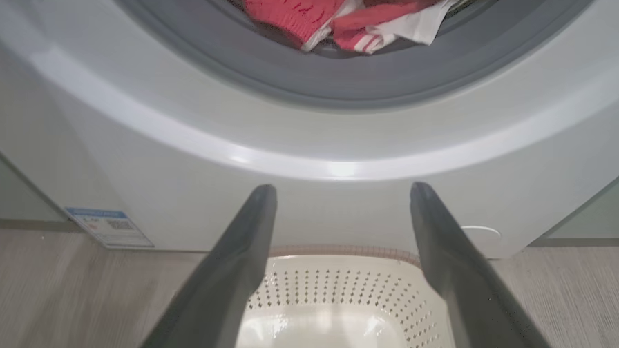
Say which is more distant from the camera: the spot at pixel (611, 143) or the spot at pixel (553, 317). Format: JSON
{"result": "spot at pixel (553, 317)"}
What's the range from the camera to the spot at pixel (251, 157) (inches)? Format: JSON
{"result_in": 13.5}
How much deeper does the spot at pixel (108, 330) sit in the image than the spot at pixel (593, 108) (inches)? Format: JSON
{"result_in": 9.9}
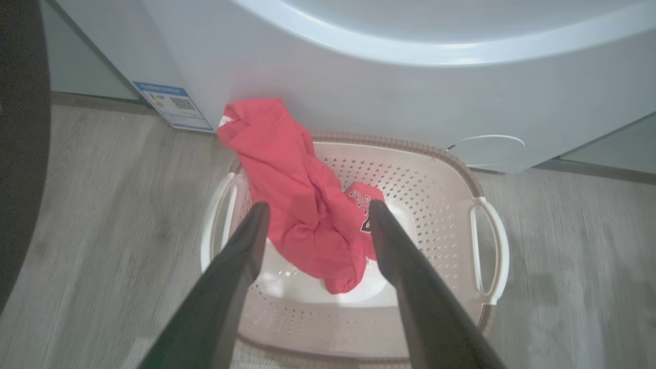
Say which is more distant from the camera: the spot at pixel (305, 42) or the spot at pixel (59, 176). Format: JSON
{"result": "spot at pixel (59, 176)"}
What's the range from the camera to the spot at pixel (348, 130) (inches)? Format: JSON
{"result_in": 14.7}
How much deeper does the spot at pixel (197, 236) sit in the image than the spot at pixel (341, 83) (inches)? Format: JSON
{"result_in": 5.1}
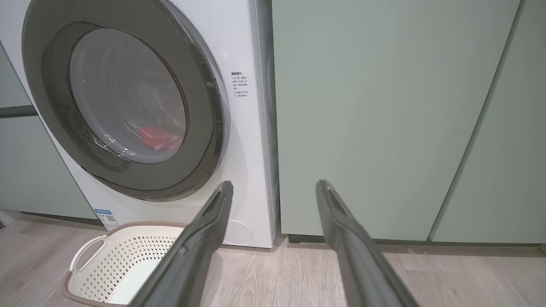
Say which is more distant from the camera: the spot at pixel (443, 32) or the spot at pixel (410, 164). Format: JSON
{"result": "spot at pixel (410, 164)"}
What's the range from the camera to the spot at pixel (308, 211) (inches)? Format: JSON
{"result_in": 23.5}
